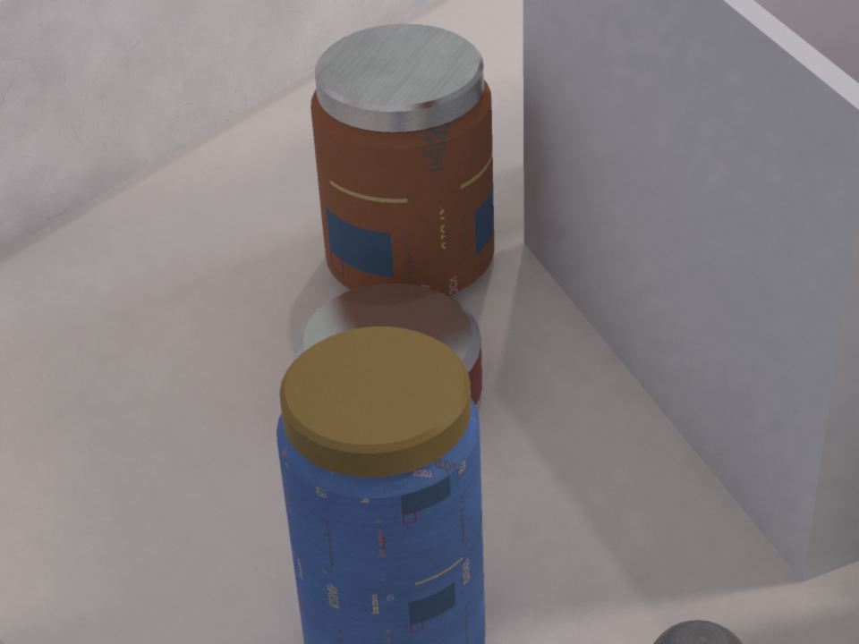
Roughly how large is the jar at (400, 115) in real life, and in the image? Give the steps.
Physical span ≈ 12.6 cm
Endpoints: (399, 24), (404, 283)
Apparent span = sqrt((404 - 399)^2 + (283 - 24)^2) = 259 px
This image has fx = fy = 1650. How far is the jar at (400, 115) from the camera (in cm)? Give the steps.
Distance = focal length * physical span / apparent span = 1650 * 12.6 / 259 = 80.3 cm
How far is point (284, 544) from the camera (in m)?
0.698
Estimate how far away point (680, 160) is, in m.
0.666
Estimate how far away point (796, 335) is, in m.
0.617
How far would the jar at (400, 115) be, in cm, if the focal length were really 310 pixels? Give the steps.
Distance = focal length * physical span / apparent span = 310 * 12.6 / 259 = 15.1 cm
